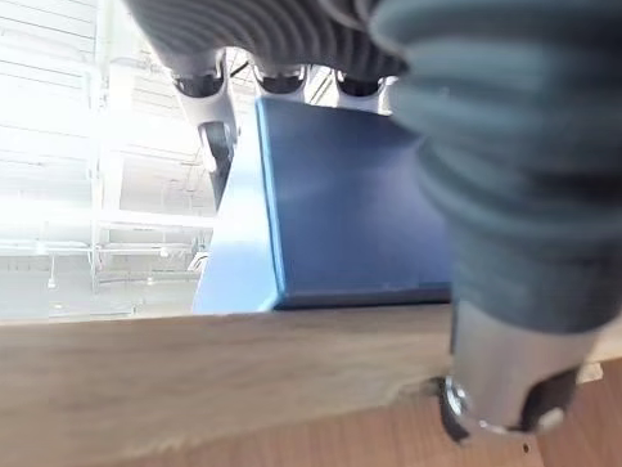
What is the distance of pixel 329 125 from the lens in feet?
0.39

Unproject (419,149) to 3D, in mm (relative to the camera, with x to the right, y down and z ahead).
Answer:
(18, -14, 68)

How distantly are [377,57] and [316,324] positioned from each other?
0.06 meters

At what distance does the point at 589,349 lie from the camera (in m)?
0.07

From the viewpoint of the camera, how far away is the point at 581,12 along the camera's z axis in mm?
42

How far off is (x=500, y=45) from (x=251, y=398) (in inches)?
2.60

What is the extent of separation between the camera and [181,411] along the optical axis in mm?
66

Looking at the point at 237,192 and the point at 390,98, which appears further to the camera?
the point at 237,192

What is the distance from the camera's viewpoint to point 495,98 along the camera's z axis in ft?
0.17

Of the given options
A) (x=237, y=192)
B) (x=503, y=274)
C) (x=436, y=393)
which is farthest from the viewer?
(x=237, y=192)

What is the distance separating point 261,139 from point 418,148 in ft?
0.17

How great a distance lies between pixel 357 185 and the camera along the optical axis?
0.10 meters

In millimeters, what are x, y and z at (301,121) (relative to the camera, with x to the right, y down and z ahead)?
(-3, -31, 116)

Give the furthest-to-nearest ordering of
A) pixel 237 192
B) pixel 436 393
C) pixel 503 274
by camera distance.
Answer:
pixel 237 192, pixel 436 393, pixel 503 274

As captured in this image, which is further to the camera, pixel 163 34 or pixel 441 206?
pixel 163 34

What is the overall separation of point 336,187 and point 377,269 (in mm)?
24

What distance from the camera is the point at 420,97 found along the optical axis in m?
0.06

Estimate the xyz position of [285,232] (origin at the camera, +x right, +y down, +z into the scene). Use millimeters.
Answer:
(-6, 0, 92)

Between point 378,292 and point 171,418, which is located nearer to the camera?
point 171,418

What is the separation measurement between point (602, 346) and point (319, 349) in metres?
0.08

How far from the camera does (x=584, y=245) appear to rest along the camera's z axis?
0.05 metres

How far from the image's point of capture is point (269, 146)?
0.10 metres
